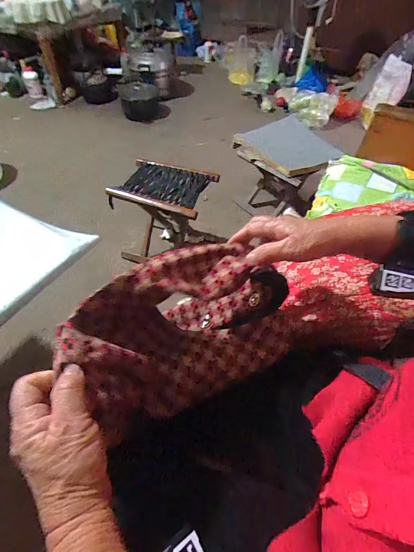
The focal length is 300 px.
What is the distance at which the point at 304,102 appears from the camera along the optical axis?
1950 mm

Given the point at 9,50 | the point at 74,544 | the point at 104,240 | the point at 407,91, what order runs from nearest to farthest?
the point at 74,544 → the point at 104,240 → the point at 9,50 → the point at 407,91

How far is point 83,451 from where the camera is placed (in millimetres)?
220

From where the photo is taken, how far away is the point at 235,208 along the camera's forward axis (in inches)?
53.86

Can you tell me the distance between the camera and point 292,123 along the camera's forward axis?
1.332 m

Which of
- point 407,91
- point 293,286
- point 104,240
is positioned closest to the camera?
point 293,286

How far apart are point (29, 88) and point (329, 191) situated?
2.168m

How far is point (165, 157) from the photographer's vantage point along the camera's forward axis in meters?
2.155

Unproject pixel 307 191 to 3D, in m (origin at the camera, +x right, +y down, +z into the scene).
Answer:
(0.462, -0.388, 1.391)

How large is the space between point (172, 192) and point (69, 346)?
2.568 ft

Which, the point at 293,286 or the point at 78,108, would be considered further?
the point at 78,108

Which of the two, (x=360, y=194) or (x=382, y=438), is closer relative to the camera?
(x=382, y=438)

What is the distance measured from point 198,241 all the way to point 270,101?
5.313 feet

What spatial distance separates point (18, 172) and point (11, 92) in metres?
0.877

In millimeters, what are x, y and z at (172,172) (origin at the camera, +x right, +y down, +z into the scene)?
(-117, -353, 1037)

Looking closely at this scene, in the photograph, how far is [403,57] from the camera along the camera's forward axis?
2.061m

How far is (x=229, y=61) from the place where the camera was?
237.0 centimetres

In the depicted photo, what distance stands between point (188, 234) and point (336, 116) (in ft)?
5.544

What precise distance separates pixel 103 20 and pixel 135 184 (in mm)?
1478

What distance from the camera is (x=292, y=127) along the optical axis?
1.312 meters

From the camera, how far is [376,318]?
462 millimetres

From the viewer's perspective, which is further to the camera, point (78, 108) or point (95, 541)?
point (78, 108)

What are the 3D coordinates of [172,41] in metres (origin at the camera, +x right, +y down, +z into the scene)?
(-0.239, -1.643, 2.124)
